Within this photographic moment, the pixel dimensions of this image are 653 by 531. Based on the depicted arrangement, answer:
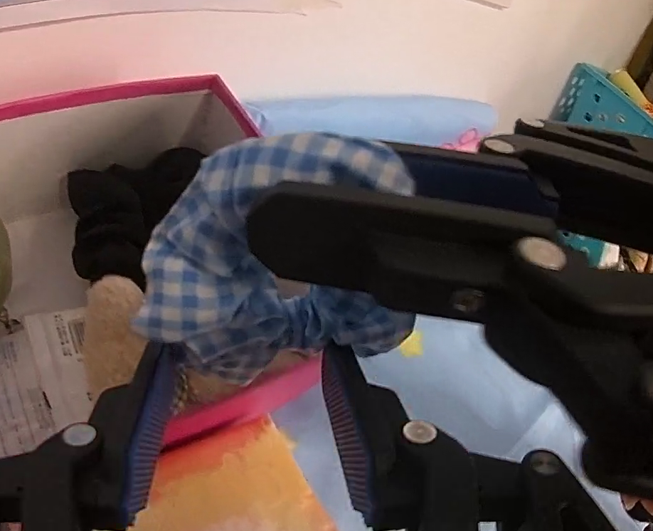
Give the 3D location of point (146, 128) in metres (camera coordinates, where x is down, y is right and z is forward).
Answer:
(-0.082, -0.105, 0.235)

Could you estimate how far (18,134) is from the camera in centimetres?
18.1

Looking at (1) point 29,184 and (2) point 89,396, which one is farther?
(1) point 29,184

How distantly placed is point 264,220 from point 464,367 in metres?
0.27

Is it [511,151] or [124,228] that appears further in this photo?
[124,228]

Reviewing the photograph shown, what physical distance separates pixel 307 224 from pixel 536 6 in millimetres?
543

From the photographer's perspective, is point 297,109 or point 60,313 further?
point 297,109

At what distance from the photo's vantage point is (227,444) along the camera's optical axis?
0.556 ft

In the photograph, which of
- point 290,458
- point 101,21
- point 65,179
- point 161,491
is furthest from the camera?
point 65,179

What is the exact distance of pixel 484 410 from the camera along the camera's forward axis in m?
0.29

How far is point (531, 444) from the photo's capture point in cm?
28.1

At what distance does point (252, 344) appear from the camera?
11.1 centimetres

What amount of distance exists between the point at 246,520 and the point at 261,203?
0.14 m

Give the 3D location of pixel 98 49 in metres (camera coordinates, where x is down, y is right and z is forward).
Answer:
(-0.131, -0.132, 0.214)

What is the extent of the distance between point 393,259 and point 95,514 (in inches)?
2.62

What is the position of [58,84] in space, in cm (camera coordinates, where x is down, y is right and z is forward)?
(-11.1, -15.9, 21.4)

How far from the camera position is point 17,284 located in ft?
0.68

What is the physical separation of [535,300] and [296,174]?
0.149 ft

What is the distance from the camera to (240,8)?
0.25 metres

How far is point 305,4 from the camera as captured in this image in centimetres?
27.6

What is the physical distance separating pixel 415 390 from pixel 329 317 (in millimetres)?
193

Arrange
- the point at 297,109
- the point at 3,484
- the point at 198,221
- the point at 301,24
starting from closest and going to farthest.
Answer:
the point at 3,484
the point at 198,221
the point at 301,24
the point at 297,109

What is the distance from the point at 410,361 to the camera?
0.29 meters
